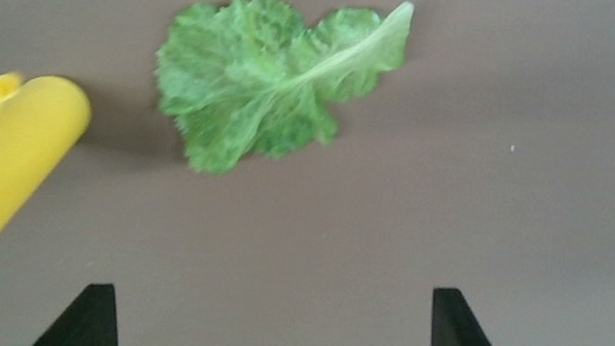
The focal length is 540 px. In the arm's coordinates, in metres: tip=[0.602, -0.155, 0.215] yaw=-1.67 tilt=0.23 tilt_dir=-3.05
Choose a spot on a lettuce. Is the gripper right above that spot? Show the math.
Lettuce: pixel (250, 77)
Going straight down, the gripper lands at: (280, 98)
Error right in the picture ≈ -0.018 m
Error up in the picture ≈ 0.016 m
Picture right, in the arm's axes = (cos(yaw), sin(yaw)) = (cos(-1.67), sin(-1.67)) = (-0.099, -0.995)
Picture up, in the arm's axes = (-sin(yaw), cos(yaw)) = (0.995, -0.099)
Move = error right * picture right + error up * picture up = -0.018 * (-0.099, -0.995) + 0.016 * (0.995, -0.099) = (0.018, 0.016) m
New position = tip + move = (0.602, -0.155) + (0.018, 0.016) = (0.620, -0.139) m
Distance to move = sqrt(0.018^2 + 0.016^2) = 0.024 m
Lined up (within 0.02 m)? 0.024 >= 0.02, so no
